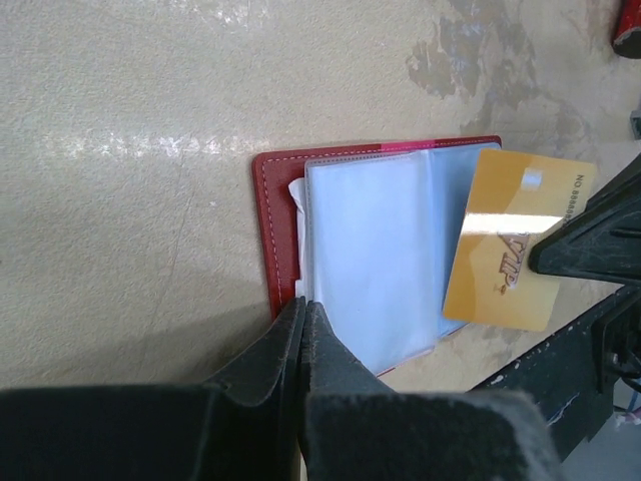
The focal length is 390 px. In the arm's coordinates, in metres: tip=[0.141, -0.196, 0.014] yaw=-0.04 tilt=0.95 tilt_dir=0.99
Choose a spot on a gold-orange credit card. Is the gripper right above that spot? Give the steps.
Gold-orange credit card: pixel (506, 256)
Where the gripper would land: (297, 305)
Offset right in the image: about 0.096 m
Offset up in the image: about 0.017 m
Image right, in the arm's axes = (cos(yaw), sin(yaw)) = (cos(-0.04), sin(-0.04)) = (0.999, -0.040)
Image up, in the arm's axes = (-sin(yaw), cos(yaw)) = (0.040, 0.999)
Move = offset right * image right + offset up * image up = 0.096 * (0.999, -0.040) + 0.017 * (0.040, 0.999) = (0.097, 0.013) m
New position = tip + move = (0.141, -0.196) + (0.097, 0.013) = (0.238, -0.183) m
Length of the move = sqrt(0.097^2 + 0.013^2) = 0.098 m
Lined up (within 0.02 m)? 0.098 >= 0.02, so no
